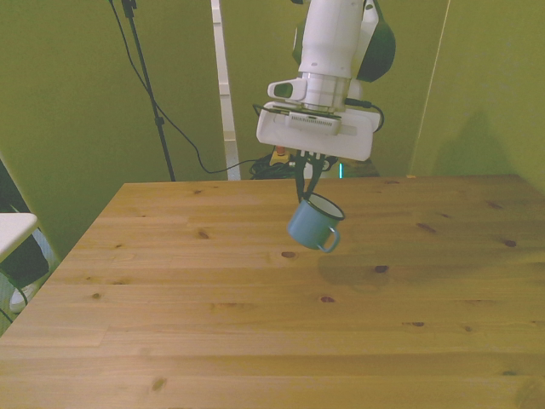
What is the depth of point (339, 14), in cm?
48.2
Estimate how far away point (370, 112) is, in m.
0.548
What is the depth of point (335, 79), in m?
0.514
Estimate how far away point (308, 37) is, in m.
0.508
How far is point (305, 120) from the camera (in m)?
0.566
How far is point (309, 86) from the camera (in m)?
0.523
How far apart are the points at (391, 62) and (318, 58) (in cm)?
16.3
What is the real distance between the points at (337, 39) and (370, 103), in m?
0.112
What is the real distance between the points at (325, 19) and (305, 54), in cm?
5.8
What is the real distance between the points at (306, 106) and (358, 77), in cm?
13.4
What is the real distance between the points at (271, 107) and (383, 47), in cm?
21.6
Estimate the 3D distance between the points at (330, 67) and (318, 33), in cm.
5.1
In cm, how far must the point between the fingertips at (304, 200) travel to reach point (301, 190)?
2.6
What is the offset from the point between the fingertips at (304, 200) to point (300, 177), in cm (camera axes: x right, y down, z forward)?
-1.0, -4.1, -2.4
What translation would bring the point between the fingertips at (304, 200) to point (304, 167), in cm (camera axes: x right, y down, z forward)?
-0.3, -5.9, -3.2
